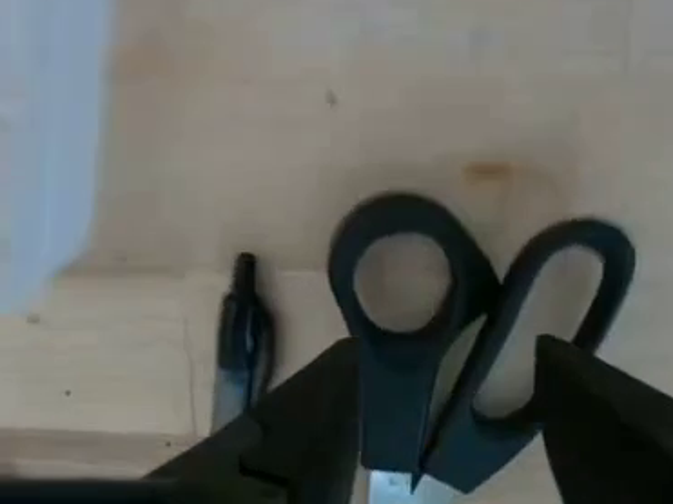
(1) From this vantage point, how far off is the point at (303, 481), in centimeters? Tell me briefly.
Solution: The distance between the lens and the point at (303, 481) is 6.4 centimeters.
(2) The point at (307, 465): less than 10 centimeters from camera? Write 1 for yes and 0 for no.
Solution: 1
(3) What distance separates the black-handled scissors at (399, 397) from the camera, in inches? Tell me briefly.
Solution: Along the camera's viewing axis, the black-handled scissors at (399, 397) is 5.4 inches out.
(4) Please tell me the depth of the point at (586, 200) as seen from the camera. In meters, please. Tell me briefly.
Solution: Seen from the camera, the point at (586, 200) lies at a depth of 0.137 meters.
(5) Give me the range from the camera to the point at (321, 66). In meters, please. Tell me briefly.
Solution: The point at (321, 66) has a depth from the camera of 0.141 meters.
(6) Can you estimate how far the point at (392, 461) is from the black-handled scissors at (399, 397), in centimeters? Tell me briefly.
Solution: Straight-line distance, the black-handled scissors at (399, 397) to the point at (392, 461): 1.8 centimeters.
